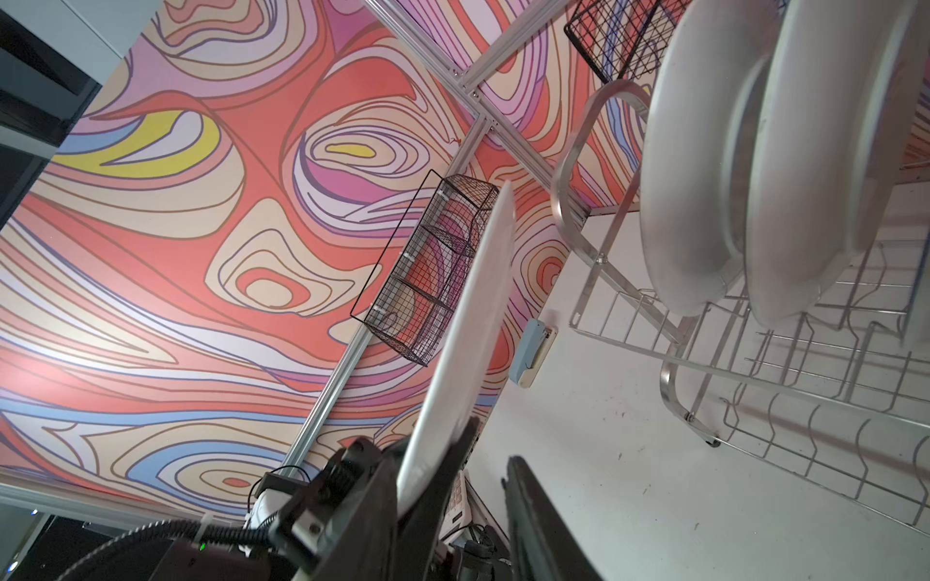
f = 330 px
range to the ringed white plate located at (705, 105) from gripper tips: 8.1 inches
